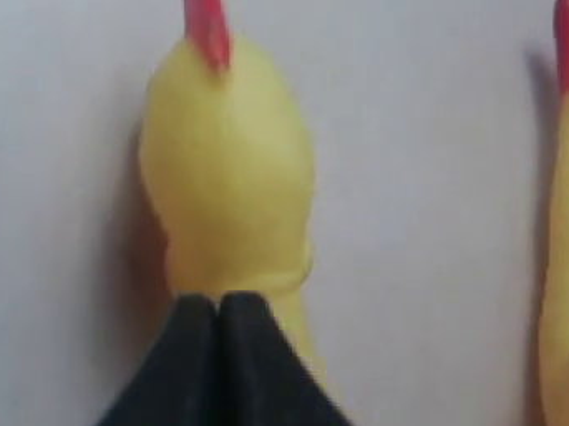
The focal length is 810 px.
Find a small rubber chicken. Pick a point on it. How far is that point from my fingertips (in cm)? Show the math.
Where the fingertips would meet: pixel (213, 352), depth ≈ 12.0 cm
Small rubber chicken: pixel (226, 141), depth ≈ 16.3 cm
Ahead = object depth − fingertip depth = 16.3 − 12.0 = 4.3 cm
Right of the fingertips ≈ 0.2 cm
Down from the fingertips ≈ -3.1 cm
Total distance = √(ahead² + right² + down²) = √(4.3² + 0.2² + (-3.1)²) = 5.3 cm
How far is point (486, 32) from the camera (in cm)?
28.0
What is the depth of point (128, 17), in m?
0.218
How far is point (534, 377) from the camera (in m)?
0.251
